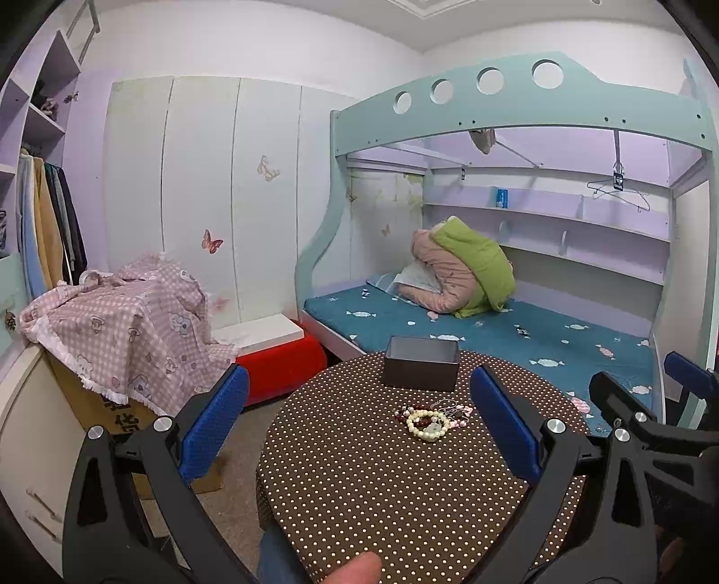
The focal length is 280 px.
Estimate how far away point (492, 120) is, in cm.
76.6
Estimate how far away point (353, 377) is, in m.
0.553
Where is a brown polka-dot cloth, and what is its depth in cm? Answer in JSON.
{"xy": [360, 485], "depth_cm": 30.0}
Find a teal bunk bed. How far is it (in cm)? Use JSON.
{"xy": [517, 332], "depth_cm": 127.9}
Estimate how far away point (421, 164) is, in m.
2.033
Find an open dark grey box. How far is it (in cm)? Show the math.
Position in the image: (421, 369)
Edges: (383, 360), (459, 367)
Size in the image = √((459 - 383)² + (367 - 360)²) = 76 px
Physical size ≈ 14.2 cm
Depth = focal length × physical size / size in the image = 280 × 14.2 / 76 = 52.3 cm
